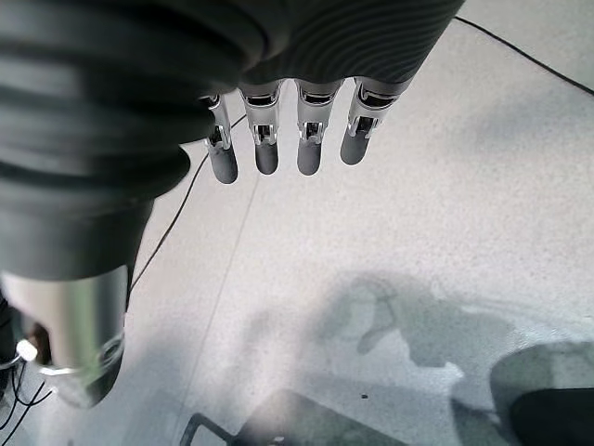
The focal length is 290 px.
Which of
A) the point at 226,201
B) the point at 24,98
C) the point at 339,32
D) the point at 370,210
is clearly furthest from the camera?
the point at 226,201

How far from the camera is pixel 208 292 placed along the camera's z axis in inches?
26.19

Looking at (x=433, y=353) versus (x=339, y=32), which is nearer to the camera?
(x=339, y=32)

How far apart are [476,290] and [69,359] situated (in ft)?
1.765

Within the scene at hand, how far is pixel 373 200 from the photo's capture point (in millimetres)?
599

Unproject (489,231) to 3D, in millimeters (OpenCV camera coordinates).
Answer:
(346, -8, 492)

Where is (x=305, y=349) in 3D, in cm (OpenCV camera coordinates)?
(4.3, 20.5, 53.3)

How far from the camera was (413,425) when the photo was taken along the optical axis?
427mm

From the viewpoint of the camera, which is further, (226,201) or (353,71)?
(226,201)

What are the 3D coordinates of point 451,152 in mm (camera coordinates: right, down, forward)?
(328, -162, 570)

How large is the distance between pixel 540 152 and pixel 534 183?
61 millimetres

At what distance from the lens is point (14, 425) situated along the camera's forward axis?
2.428 feet

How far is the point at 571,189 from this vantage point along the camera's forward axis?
0.464 meters

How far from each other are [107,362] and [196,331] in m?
0.598

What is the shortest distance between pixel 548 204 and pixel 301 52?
57.8 centimetres

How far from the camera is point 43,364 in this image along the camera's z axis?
0.214 feet

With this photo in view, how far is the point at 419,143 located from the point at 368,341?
40.7cm

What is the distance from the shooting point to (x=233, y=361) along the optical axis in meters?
0.575

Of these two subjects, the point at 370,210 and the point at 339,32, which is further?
the point at 370,210

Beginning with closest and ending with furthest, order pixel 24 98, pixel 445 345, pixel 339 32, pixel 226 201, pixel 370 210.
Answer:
pixel 24 98
pixel 339 32
pixel 445 345
pixel 370 210
pixel 226 201

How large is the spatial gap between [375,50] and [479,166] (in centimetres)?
57.3

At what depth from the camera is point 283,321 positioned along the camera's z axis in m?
0.572

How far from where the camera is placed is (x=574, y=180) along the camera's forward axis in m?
0.465
